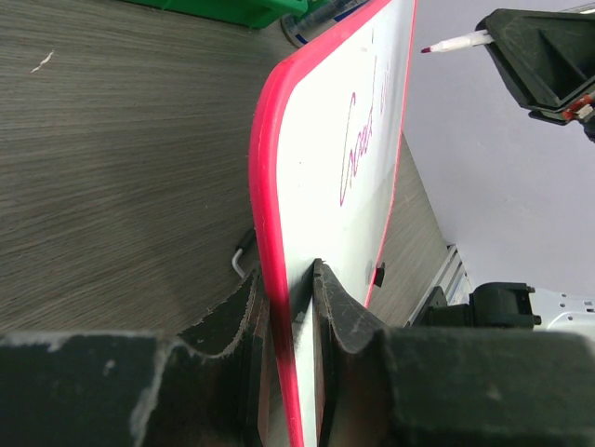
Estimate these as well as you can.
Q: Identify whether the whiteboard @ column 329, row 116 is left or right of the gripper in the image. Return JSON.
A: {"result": "right"}
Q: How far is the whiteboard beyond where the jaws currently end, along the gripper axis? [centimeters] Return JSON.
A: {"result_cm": 4.0}
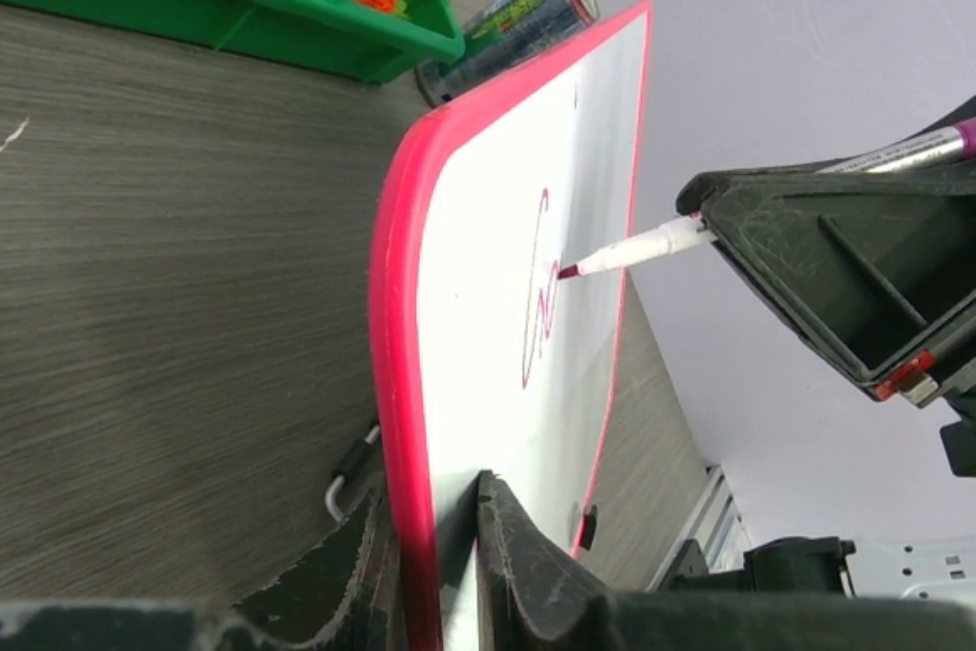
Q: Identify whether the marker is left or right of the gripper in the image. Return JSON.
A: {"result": "right"}
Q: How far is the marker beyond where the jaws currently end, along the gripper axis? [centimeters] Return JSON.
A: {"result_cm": 11.1}
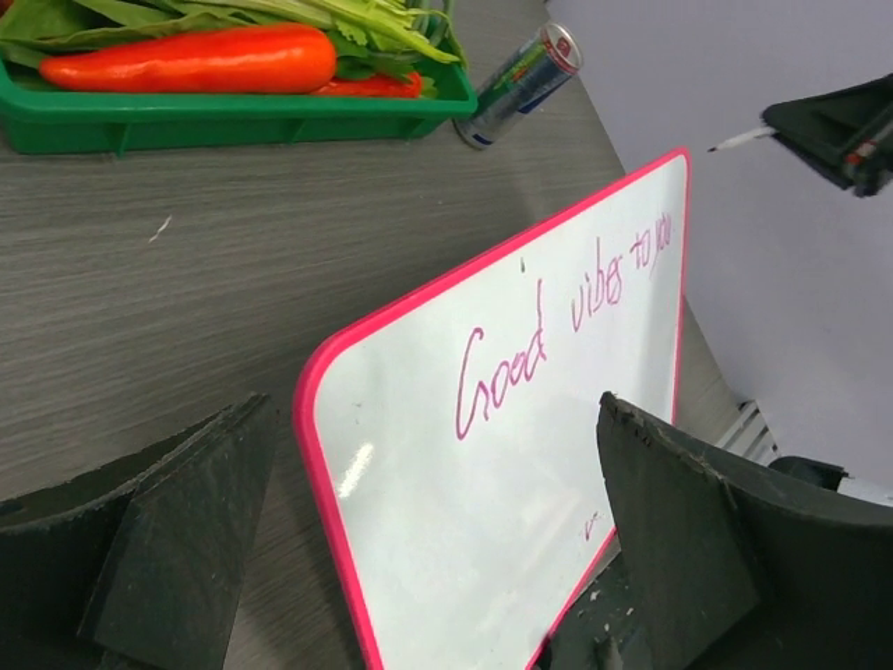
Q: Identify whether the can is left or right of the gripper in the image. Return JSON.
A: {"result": "right"}
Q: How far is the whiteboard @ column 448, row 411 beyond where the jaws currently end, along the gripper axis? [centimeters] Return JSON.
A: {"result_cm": 4.9}
